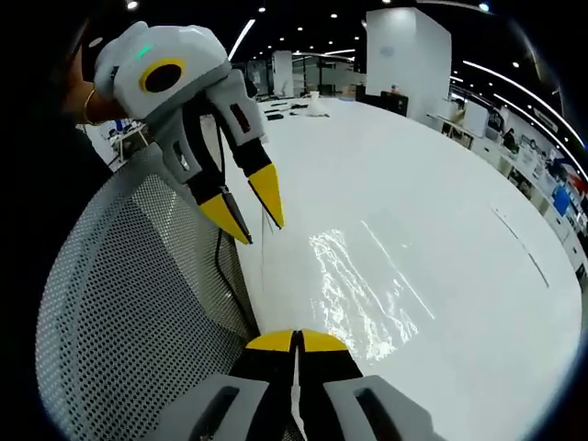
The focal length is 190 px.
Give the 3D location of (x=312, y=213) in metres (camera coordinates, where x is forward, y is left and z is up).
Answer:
(0.290, -0.027, 0.032)

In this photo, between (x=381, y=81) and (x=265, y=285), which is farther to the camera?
(x=381, y=81)

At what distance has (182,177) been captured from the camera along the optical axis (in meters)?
0.121

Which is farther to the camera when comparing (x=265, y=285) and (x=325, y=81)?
(x=325, y=81)

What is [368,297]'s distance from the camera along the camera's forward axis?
0.634ft

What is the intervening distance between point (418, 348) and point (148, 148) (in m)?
0.401

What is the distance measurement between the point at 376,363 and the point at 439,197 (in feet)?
1.156

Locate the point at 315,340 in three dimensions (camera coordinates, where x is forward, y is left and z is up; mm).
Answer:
(90, -11, -55)

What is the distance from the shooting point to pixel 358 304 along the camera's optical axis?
0.619 feet

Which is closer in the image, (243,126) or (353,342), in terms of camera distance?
(243,126)

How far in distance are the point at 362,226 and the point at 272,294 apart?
6.24 inches

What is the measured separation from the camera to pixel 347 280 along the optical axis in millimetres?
210

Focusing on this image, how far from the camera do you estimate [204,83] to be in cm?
9.4

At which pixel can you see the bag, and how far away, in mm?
(363, 294), 196 mm

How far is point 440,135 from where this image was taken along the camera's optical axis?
76.6 cm

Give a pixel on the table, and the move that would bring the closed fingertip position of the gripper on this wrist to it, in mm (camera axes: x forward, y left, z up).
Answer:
(432, 175), offset (265, -343, 211)

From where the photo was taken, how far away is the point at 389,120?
823 mm

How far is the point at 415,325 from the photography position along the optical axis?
163mm

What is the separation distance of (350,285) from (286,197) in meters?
0.180
